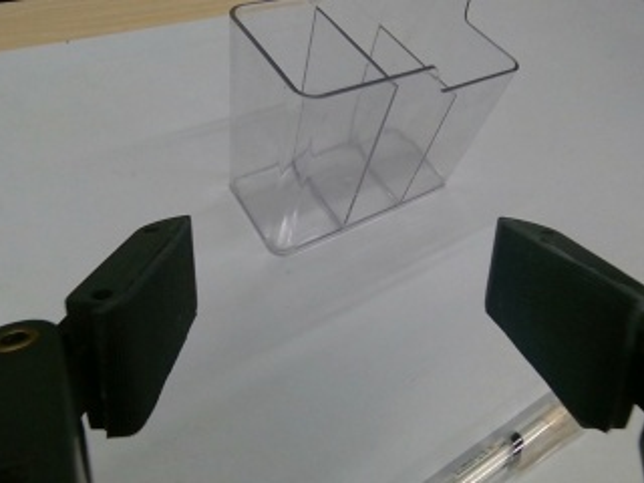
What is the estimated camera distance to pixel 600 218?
0.957ft

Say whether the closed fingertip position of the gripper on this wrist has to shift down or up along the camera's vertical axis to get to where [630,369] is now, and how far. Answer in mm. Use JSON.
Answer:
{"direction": "down", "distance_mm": 19}

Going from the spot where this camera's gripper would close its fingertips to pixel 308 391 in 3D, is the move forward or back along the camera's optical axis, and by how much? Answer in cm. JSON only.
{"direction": "forward", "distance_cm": 8.2}

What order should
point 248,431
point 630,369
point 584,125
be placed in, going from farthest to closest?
point 584,125, point 248,431, point 630,369

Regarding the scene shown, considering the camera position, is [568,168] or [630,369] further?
[568,168]

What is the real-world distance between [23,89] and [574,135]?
1.267 ft

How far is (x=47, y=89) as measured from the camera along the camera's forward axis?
26.6 cm

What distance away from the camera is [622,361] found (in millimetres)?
73

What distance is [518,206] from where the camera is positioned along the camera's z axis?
0.931 ft

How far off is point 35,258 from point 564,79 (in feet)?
1.38

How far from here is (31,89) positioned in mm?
264

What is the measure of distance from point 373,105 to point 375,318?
103mm

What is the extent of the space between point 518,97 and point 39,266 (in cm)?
35.2

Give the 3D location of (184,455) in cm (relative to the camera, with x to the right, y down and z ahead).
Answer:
(-5.4, 8.5, 17.0)

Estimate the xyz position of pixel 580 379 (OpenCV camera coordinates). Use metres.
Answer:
(0.047, 0.025, 0.080)

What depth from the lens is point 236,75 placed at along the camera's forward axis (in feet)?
0.64

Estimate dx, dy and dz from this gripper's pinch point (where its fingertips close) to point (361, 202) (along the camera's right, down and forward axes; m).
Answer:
(0.013, -0.023, 0.126)

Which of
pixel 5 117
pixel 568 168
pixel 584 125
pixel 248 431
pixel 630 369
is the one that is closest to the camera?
pixel 630 369

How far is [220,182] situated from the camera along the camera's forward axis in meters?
0.25

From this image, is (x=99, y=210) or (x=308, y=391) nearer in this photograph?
(x=308, y=391)

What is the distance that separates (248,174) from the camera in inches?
8.69

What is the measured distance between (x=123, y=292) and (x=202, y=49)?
29.0 centimetres

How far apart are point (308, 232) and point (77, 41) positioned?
218 mm

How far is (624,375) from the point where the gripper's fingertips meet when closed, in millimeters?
61

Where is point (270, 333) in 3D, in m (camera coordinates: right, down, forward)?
(-0.024, 0.043, 0.205)

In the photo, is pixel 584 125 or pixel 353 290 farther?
pixel 584 125

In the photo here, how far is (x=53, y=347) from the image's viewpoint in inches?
2.50
